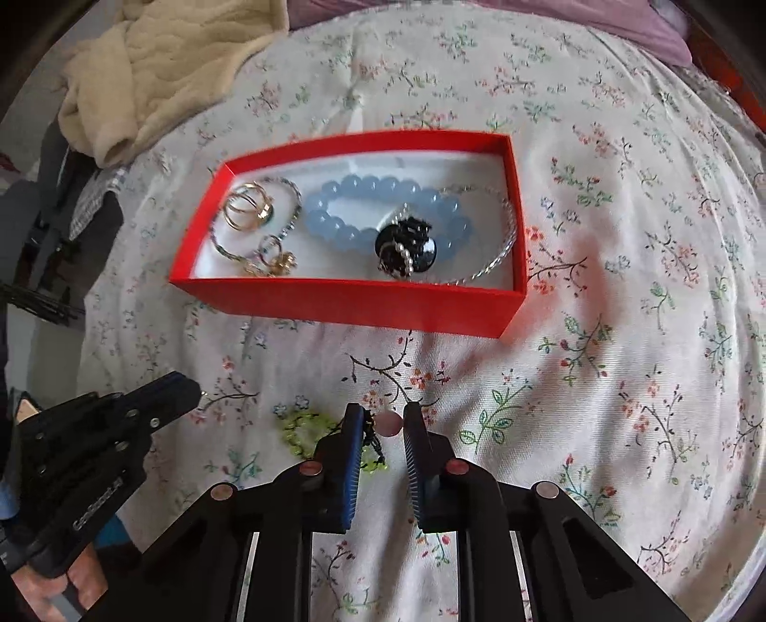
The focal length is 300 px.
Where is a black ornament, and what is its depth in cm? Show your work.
Location: (407, 246)
Opposite edges: (377, 256), (432, 240)
Size in the image = √((432 - 377)² + (256 - 240)²) = 57 px
Real size ≈ 2.2 cm
Depth = focal length × real size / size in the image = 300 × 2.2 / 57 = 11.6 cm
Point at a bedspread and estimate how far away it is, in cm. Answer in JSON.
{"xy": [622, 335], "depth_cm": 12.2}
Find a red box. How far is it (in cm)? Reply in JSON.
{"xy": [334, 298], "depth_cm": 12.7}
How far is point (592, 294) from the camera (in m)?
0.14
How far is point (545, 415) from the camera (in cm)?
12.8
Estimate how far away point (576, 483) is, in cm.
11.5
